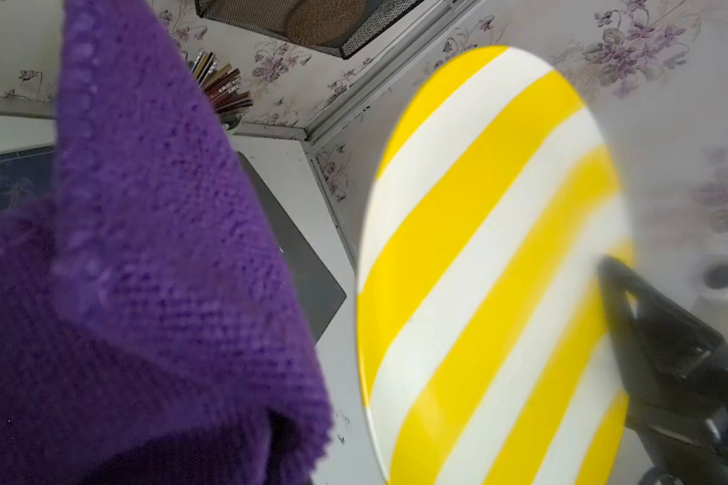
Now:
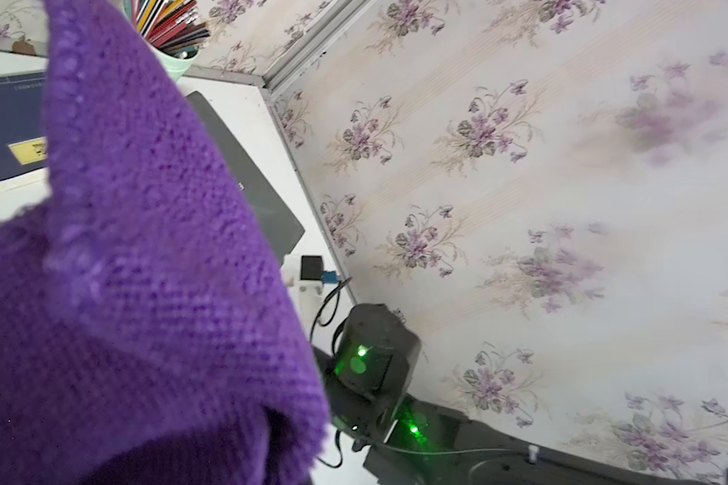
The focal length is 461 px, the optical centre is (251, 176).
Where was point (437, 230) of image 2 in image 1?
hidden
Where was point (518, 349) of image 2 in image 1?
hidden
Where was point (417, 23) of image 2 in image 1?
hidden
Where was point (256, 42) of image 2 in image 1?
[298, 97]
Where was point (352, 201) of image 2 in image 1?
hidden
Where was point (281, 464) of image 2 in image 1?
on the gripper
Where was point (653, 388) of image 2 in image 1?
out of view
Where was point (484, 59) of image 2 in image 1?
hidden
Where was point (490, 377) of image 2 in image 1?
hidden
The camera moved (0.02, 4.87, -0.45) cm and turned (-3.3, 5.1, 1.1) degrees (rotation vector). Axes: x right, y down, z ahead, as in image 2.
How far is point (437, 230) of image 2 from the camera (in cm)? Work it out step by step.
Same point in image 1: hidden, so can't triangulate
Estimated depth ≈ 80.0 cm
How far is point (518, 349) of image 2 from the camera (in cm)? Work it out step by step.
Same point in image 1: hidden, so can't triangulate
Estimated depth ≈ 72.3 cm
